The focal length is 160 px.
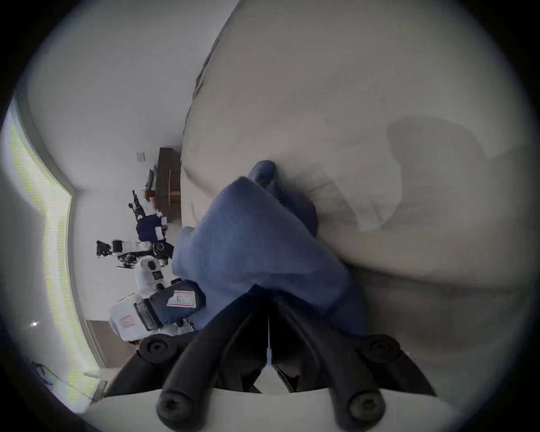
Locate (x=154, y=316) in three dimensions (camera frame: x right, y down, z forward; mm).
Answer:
(-137, 118, 132)

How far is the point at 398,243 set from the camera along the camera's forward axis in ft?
0.200

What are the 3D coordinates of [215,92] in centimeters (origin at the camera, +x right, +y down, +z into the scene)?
(-13.5, -30.9, 30.5)

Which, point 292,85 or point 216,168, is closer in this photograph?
point 292,85

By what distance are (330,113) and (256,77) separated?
13.0cm

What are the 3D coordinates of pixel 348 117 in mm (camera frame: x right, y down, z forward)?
(44, -55, 71)

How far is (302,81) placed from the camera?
0.299 ft

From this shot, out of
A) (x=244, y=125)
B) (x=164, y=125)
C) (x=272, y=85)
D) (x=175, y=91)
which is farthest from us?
(x=164, y=125)

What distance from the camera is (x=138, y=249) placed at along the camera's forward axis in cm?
113.5

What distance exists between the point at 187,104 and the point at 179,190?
0.813 metres

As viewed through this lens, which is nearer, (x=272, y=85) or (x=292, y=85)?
(x=292, y=85)

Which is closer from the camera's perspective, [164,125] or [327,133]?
[327,133]

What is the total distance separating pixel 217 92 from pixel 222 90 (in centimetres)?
4.2

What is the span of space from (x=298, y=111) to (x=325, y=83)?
0.031 metres

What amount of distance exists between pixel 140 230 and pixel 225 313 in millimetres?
1595

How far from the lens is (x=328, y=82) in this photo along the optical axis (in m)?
0.074

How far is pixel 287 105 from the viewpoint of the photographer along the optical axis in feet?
0.358

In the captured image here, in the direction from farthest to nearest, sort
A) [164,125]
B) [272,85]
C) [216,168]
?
[164,125] → [216,168] → [272,85]

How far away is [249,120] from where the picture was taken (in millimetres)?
160

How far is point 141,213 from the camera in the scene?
1242mm

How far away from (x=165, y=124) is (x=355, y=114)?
5.471ft

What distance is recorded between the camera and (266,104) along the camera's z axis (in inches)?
5.22

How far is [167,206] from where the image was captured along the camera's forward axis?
4.686 ft
